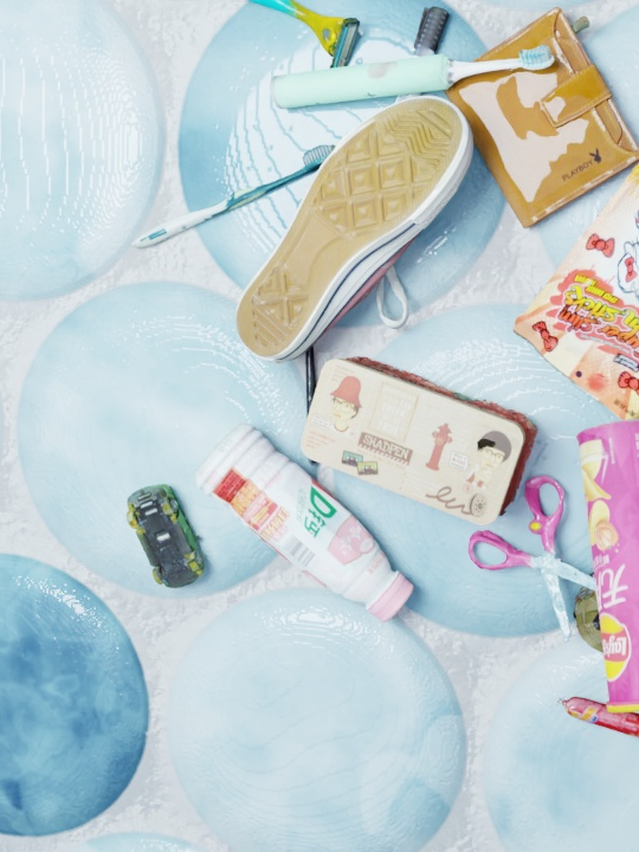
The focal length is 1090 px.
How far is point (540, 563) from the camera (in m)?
0.863
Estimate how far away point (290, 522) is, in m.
0.855
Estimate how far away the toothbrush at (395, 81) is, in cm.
81.8
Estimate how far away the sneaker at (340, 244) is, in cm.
83.2
